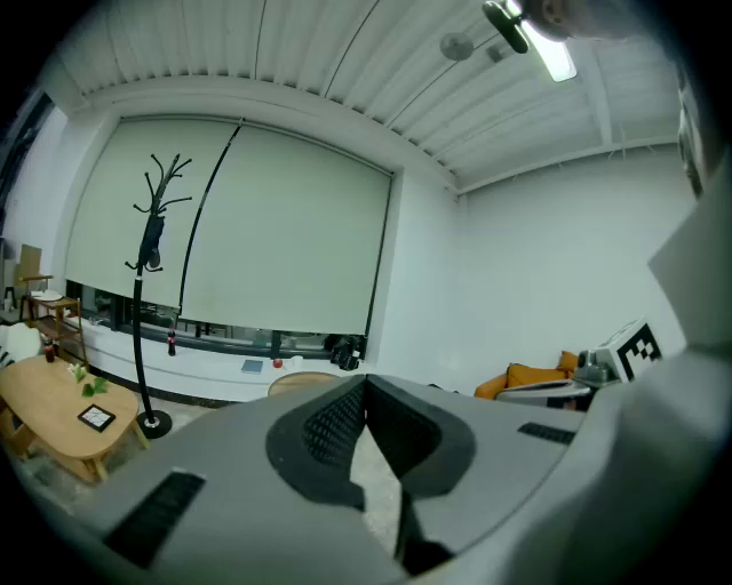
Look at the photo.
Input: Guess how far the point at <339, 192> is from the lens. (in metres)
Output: 1.56
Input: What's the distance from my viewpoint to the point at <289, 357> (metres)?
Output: 1.50
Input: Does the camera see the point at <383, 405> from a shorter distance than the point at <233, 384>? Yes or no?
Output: yes
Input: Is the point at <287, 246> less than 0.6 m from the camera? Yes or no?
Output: no
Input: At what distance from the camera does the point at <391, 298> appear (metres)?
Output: 1.64
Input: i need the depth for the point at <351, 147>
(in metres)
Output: 1.50
